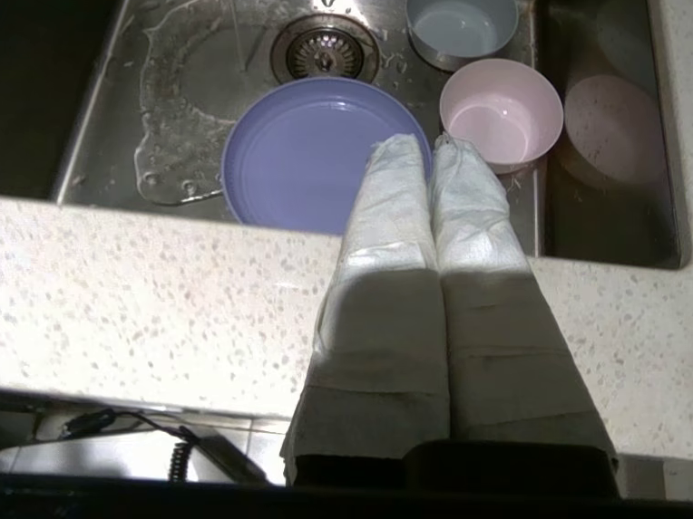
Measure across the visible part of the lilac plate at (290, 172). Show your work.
Physical size ≈ 19.5 cm
Edge pixels: (232, 212), (397, 100)
Apparent size = √((397 - 232)² + (212 - 100)²) = 199 px
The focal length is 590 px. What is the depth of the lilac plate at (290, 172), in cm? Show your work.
Distance = focal length · physical size / apparent size = 590 · 19.5 / 199 = 57.8 cm
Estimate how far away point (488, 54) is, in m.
0.595
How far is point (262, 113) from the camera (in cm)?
58.5
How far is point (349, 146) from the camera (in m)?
0.587
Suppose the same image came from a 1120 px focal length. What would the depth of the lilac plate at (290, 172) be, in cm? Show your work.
Distance = focal length · physical size / apparent size = 1120 · 19.5 / 199 = 109.7 cm
